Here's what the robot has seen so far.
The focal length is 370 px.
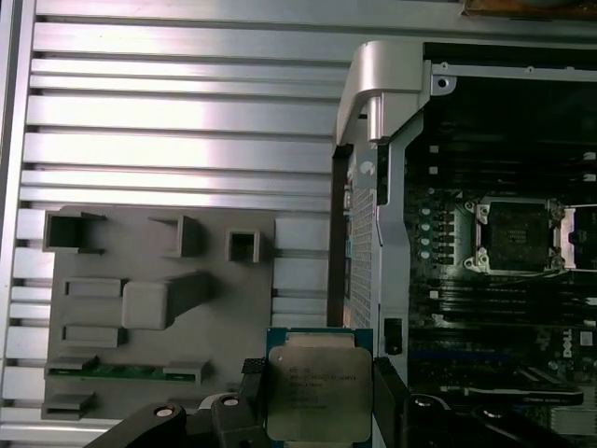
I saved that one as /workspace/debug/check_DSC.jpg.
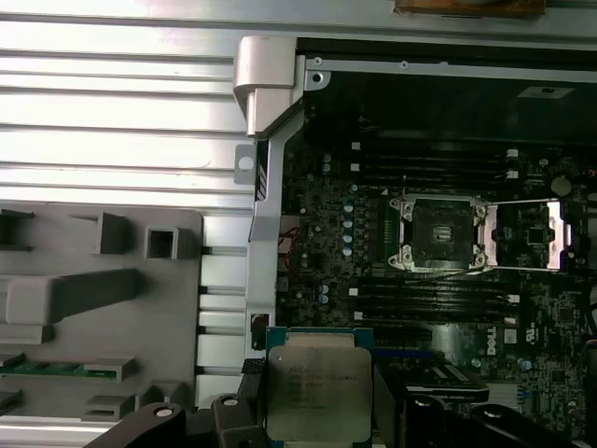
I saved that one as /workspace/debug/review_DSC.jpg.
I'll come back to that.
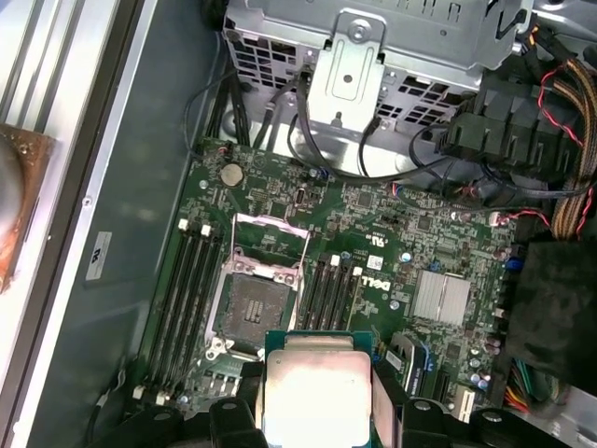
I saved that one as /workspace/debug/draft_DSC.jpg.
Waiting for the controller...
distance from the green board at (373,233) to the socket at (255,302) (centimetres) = 12
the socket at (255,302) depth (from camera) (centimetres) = 33
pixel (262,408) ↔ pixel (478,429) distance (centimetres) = 8
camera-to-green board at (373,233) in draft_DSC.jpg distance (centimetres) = 34
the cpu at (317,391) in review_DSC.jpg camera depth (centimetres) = 15
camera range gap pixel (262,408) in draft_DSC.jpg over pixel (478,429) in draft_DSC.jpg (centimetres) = 4
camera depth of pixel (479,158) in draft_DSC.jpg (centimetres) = 28
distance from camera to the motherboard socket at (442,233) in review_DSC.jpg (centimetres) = 35
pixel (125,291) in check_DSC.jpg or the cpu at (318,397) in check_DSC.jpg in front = cpu at (318,397) in check_DSC.jpg
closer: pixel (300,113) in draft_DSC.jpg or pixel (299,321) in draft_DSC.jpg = pixel (300,113) in draft_DSC.jpg
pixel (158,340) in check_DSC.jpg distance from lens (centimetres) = 36
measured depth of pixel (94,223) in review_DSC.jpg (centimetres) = 37
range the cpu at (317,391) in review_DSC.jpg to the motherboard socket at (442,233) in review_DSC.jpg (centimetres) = 25
